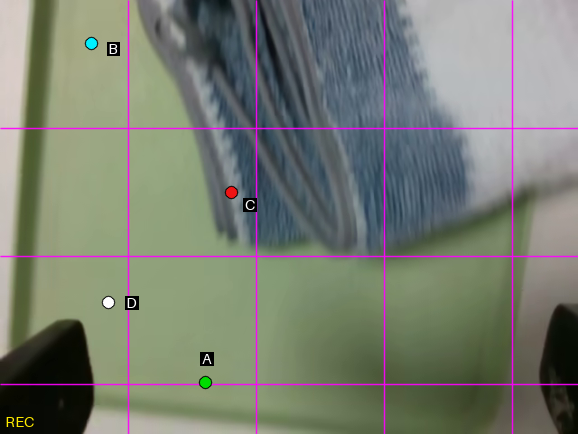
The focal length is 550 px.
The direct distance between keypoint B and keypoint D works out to 139 mm.
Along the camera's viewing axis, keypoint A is 303 mm out.
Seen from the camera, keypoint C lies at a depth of 276 mm.
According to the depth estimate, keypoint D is 302 mm from the camera.
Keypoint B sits 295 mm from the camera.
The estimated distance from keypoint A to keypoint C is 108 mm.
